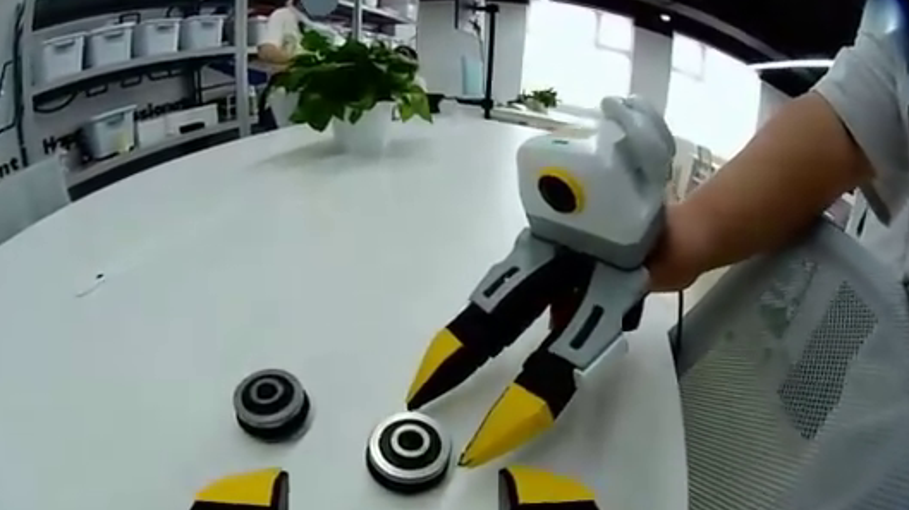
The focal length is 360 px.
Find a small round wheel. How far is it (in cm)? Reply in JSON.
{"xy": [409, 447], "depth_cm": 17.1}
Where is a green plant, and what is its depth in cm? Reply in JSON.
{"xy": [341, 81], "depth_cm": 66.3}
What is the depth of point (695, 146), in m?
3.491
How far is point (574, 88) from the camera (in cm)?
419.3
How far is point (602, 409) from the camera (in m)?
0.214
